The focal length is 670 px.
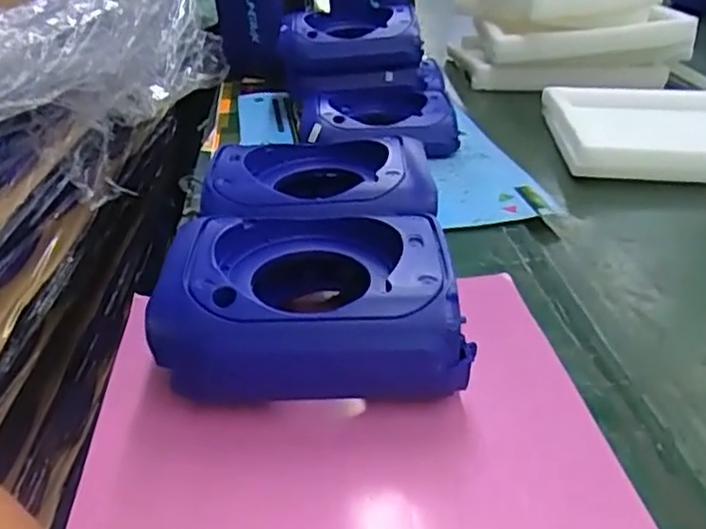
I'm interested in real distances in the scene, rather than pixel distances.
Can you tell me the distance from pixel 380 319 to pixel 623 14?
1.149 metres

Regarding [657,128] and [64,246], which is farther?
[657,128]

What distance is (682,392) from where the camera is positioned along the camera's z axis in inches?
21.84

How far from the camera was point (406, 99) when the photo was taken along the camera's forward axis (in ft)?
3.701

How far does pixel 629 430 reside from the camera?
19.94 inches

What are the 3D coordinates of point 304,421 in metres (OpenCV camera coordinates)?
(-0.036, 0.116, 0.498)

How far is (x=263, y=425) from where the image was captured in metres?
0.492

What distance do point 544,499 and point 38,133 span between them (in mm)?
599

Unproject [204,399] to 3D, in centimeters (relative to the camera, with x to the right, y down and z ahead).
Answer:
(-11.1, 10.1, 50.1)

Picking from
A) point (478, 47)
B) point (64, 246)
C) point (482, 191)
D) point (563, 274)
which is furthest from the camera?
point (478, 47)

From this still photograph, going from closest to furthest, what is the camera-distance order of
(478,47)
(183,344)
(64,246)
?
(183,344) < (64,246) < (478,47)

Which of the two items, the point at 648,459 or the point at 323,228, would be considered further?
the point at 323,228

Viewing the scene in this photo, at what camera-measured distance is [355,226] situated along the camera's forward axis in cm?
58.3

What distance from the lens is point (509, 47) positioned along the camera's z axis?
4.419 feet

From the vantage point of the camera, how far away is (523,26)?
135.3 cm

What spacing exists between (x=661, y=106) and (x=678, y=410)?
817 mm

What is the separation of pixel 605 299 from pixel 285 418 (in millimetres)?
368

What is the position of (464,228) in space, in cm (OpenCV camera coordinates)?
(13.1, -4.2, 79.1)

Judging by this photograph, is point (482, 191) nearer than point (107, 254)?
Yes

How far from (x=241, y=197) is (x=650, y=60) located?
3.661ft

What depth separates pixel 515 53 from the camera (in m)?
1.332

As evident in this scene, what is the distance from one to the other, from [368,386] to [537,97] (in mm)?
979

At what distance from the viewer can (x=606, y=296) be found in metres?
0.689
